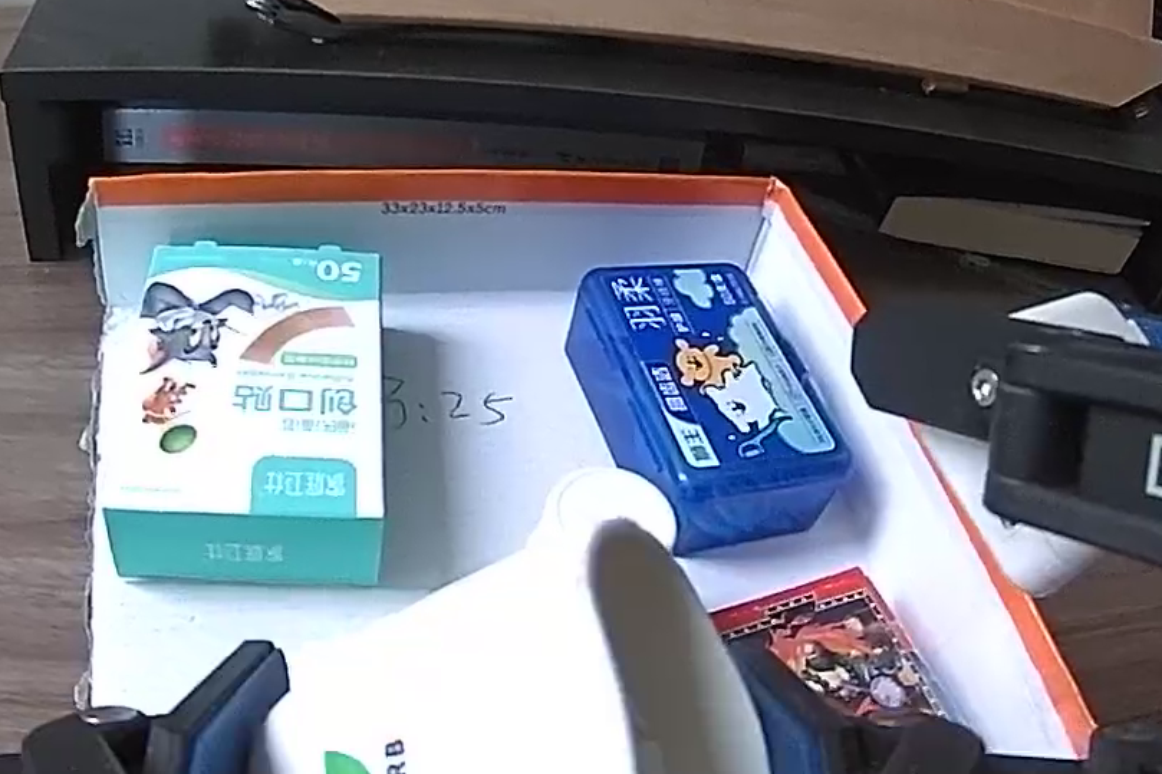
> Does the blue tin at (697, 394) measure under 4 in across? True or false?
True
> To get to the blue tin at (697, 394), does the white cup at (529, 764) need to travel up or down in the frame?
up
> Quick one: is the blue tin at (697, 394) farther from the lens than the white cup, or closer?
farther
